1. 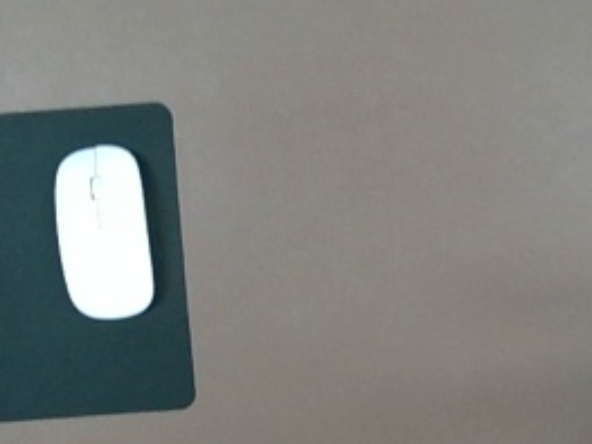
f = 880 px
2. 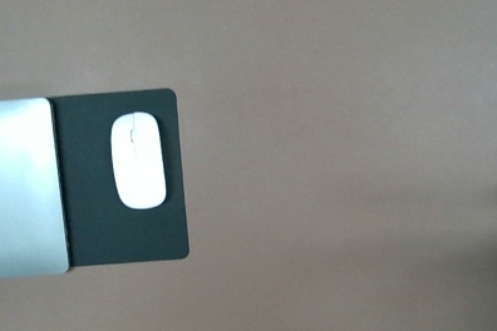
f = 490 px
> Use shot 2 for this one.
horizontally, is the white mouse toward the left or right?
Left.
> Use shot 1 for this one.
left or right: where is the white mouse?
Left.
